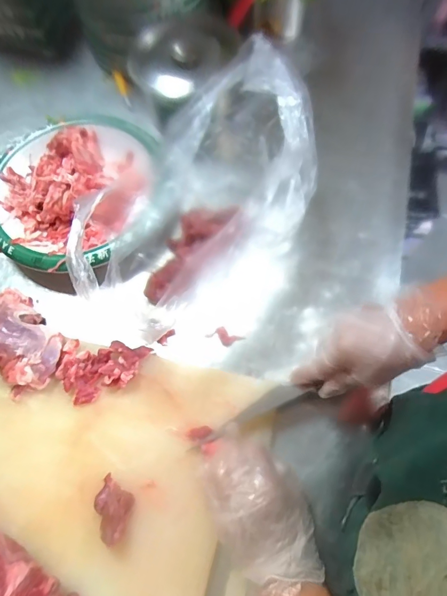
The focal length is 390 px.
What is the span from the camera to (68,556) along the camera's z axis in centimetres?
38.2

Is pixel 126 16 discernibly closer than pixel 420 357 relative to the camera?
No

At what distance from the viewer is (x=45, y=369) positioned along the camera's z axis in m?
0.444

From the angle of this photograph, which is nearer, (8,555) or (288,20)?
(8,555)

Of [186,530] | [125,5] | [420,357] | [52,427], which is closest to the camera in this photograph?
[420,357]

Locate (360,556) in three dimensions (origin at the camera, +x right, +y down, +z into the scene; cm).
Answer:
(8.8, 16.7, 24.9)

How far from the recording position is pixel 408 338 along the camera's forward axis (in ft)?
1.096

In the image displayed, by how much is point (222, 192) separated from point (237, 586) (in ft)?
1.579

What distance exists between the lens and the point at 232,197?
1.883 ft

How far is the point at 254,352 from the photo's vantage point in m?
0.465

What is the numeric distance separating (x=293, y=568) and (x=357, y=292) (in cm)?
30.9

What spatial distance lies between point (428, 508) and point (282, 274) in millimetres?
318

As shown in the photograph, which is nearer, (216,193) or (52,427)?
(52,427)

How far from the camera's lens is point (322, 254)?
1.685 ft

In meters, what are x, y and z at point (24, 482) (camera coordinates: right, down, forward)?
(-0.215, 0.200, 0.418)

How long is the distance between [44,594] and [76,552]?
0.044 metres

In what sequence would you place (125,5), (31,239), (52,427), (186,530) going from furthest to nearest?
(125,5)
(31,239)
(52,427)
(186,530)

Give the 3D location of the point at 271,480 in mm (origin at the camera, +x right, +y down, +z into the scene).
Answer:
(43, 163, 345)

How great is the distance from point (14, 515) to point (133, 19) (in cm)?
82.8

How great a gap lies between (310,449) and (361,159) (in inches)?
17.95

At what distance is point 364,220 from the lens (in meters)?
0.556

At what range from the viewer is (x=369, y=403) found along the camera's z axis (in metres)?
0.448

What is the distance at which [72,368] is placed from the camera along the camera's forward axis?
44.3 centimetres
